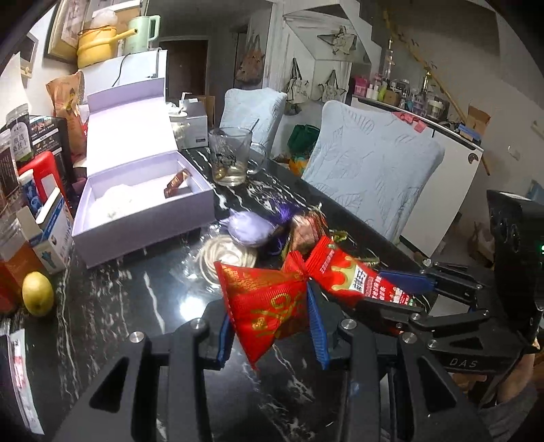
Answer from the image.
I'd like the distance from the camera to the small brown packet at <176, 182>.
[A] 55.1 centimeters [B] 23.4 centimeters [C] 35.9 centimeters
[C] 35.9 centimeters
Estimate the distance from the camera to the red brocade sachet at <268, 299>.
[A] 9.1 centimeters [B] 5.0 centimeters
[A] 9.1 centimeters
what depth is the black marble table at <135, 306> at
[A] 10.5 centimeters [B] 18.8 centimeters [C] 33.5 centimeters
[B] 18.8 centimeters
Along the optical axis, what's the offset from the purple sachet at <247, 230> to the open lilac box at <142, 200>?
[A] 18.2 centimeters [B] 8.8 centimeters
[B] 8.8 centimeters
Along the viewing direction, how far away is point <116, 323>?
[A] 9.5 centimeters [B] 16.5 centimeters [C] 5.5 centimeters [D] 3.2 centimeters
[B] 16.5 centimeters
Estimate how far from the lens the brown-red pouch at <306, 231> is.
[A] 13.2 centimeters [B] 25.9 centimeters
[B] 25.9 centimeters
